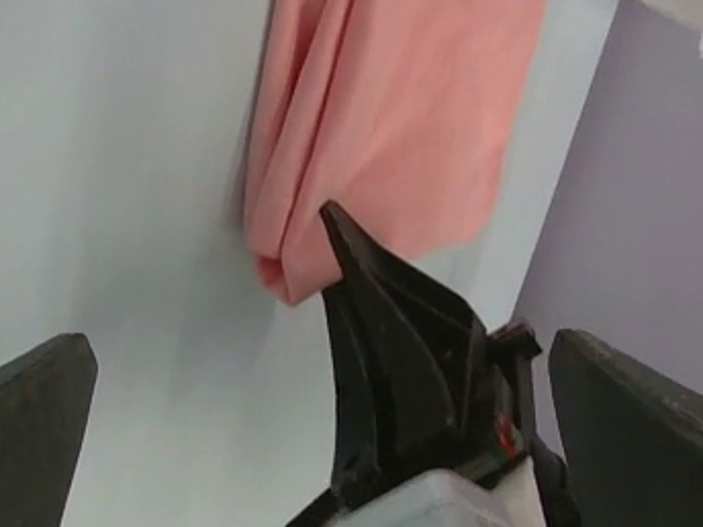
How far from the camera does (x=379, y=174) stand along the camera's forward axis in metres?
0.331

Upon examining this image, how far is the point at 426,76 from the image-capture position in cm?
34.5

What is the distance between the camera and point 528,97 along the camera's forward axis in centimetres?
62.1

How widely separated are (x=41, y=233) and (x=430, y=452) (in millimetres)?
147

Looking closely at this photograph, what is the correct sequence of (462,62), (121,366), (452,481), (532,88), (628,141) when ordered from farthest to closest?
(628,141)
(532,88)
(462,62)
(121,366)
(452,481)

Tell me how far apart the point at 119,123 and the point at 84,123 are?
1.4 centimetres

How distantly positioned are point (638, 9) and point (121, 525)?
73.0 cm

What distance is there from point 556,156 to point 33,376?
739 millimetres

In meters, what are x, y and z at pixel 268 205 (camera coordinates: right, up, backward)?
(-0.029, 0.021, -0.283)

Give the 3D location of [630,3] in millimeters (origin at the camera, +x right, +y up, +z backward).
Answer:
(285, 266, -819)

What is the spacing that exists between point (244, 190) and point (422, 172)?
0.101 metres

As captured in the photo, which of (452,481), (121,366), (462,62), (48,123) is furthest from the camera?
(462,62)

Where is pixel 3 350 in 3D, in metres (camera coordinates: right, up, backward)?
(-0.095, -0.024, -0.213)

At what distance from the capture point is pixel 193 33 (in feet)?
0.770

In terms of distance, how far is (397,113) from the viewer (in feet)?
1.080

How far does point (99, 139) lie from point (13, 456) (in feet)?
0.404

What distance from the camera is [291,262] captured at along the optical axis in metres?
0.297

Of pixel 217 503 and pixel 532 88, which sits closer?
pixel 217 503

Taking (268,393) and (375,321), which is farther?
(268,393)

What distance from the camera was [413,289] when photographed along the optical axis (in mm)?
295

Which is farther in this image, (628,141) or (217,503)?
(628,141)

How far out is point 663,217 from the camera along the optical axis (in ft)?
2.806

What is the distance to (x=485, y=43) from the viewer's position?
391 millimetres
